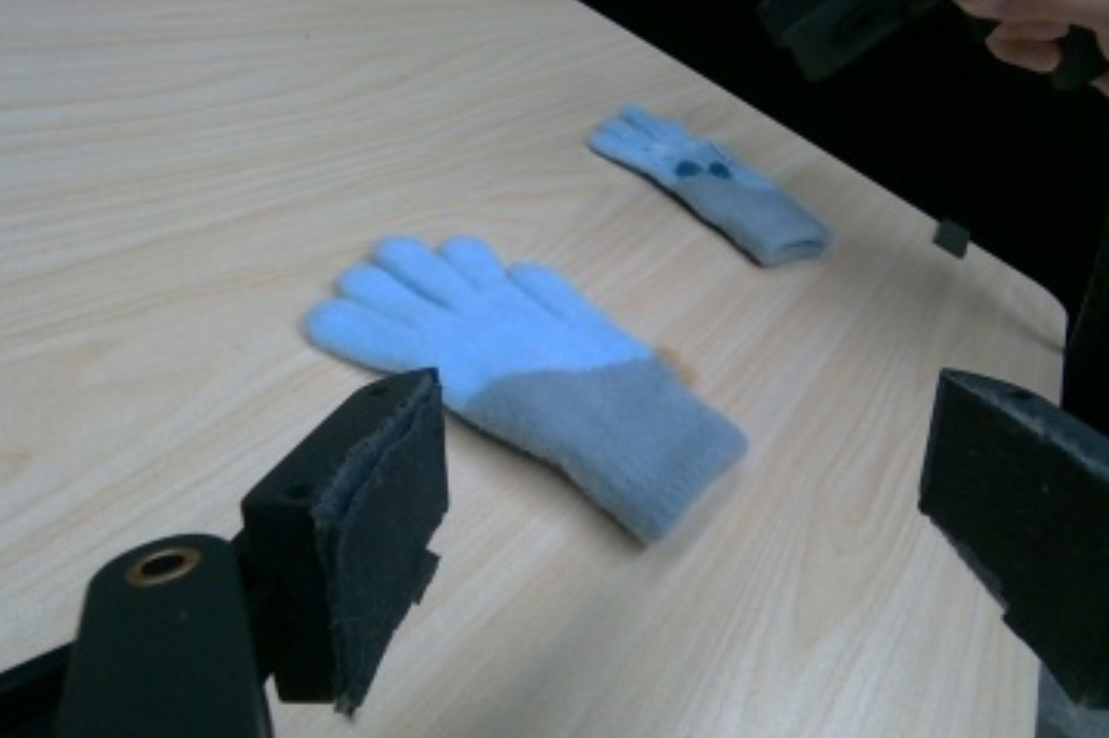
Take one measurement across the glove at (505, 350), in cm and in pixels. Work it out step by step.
Physical size ≈ 13.0 cm
Endpoints: (362, 265), (715, 475)
Size in the image = sqrt((715 - 362)^2 + (475 - 265)^2) = 411 px
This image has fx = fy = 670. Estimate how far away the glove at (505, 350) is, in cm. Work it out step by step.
Distance = focal length * physical size / size in the image = 670 * 13.0 / 411 = 21.2 cm
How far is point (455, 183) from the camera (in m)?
0.278
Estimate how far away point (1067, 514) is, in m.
0.074
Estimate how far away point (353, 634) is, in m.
0.069
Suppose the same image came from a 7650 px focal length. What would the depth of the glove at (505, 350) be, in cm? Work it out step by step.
Distance = focal length * physical size / size in the image = 7650 * 13.0 / 411 = 242.0 cm
